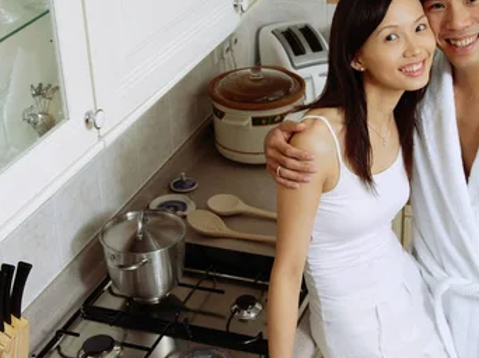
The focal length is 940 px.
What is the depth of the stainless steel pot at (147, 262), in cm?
199.3
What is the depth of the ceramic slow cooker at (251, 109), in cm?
257.2
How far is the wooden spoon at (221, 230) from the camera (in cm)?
226.8
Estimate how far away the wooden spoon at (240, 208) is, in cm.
236.3
